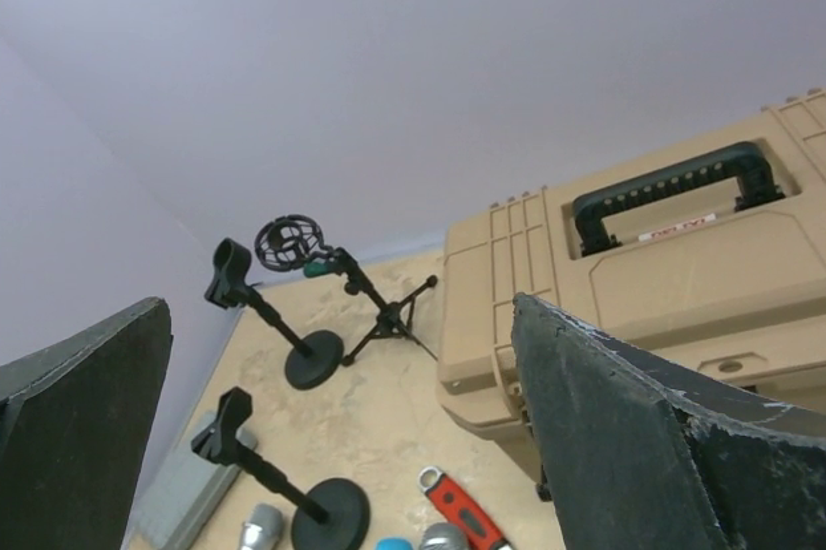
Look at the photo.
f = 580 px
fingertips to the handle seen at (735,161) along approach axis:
0.241 m
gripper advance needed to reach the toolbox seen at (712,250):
0.202 m
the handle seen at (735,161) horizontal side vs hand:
right
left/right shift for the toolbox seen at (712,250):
right: 0.278 m
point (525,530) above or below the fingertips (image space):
below
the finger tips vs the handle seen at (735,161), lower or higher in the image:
lower
